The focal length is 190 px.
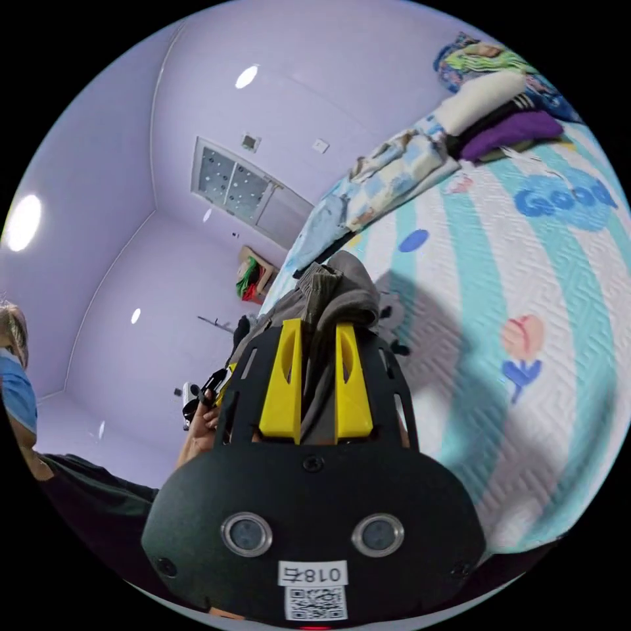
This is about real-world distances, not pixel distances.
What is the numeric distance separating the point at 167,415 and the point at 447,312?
318.3 cm

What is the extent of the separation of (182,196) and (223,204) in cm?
79.0

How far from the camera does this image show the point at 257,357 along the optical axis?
0.09 m

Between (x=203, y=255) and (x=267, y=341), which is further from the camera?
(x=203, y=255)

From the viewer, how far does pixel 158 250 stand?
7.311 feet

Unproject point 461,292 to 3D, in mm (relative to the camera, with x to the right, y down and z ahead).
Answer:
(230, -45, 234)

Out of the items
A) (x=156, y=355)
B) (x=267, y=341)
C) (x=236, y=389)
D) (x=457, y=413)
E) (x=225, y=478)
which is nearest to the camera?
(x=225, y=478)

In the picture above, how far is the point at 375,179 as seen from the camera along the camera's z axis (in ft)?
1.54

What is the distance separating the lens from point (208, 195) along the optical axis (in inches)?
74.96

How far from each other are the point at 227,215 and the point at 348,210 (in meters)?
2.27

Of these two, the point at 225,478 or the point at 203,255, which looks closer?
the point at 225,478

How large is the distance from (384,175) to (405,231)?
0.715 feet

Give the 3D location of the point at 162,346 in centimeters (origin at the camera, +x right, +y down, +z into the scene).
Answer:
(-214.5, 35.3, 213.0)

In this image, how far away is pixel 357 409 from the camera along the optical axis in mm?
67

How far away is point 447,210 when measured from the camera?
310 millimetres

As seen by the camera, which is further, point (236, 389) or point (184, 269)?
point (184, 269)

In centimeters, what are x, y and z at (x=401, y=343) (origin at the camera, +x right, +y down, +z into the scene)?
(14.9, 3.7, 29.5)

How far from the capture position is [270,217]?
2045 mm

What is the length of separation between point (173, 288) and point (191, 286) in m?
0.28

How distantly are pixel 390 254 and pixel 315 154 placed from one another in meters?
1.54

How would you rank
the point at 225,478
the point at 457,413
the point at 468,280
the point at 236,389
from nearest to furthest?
the point at 225,478
the point at 236,389
the point at 457,413
the point at 468,280

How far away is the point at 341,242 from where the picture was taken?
0.69 meters

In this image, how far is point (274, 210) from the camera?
6.347 ft
